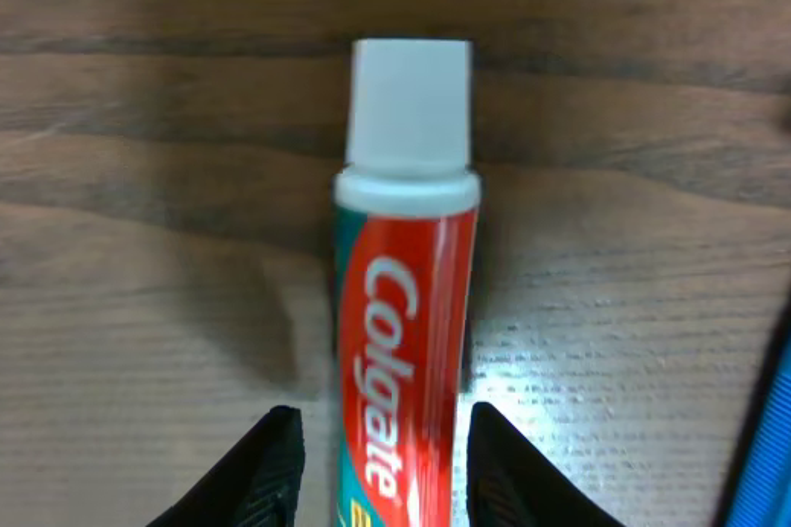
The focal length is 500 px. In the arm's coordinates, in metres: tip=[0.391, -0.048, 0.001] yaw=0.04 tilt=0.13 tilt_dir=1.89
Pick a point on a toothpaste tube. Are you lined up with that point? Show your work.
Toothpaste tube: at (404, 284)
Going straight down, the gripper lands at: (366, 428)
Offset right in the image: about 0.006 m
Offset up in the image: about 0.033 m
Image right, in the arm's axes = (cos(yaw), sin(yaw)) = (cos(0.04), sin(0.04)) = (0.999, 0.040)
Image up, in the arm's axes = (-sin(yaw), cos(yaw)) = (-0.040, 0.999)
Move = offset right * image right + offset up * image up = 0.006 * (0.999, 0.040) + 0.033 * (-0.040, 0.999) = (0.005, 0.033) m
Goal = tip + move = (0.391, -0.048) + (0.005, 0.033) = (0.396, -0.015) m
Length of the move = sqrt(0.005^2 + 0.033^2) = 0.033 m
Lined up (within 0.02 m)? 0.033 >= 0.02, so no
